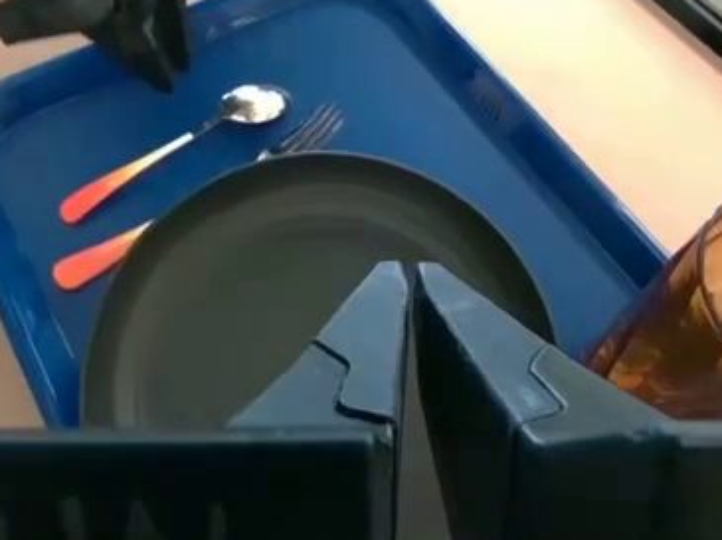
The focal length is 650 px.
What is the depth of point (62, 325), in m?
0.378
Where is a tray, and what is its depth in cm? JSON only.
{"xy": [327, 30], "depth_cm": 51.2}
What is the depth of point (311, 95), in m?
0.478
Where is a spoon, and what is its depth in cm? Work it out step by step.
Position in the image: (252, 105)
Edge pixels: (62, 204), (281, 90)
Size in pixels = sqrt((281 - 62)^2 + (204 - 90)^2) = 247 px
Actual size ≈ 16.7 cm
Depth = focal length * actual size / size in pixels = 650 * 16.7 / 247 = 43.9 cm
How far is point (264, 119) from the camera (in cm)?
45.6
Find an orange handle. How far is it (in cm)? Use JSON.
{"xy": [90, 262], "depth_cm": 39.4}
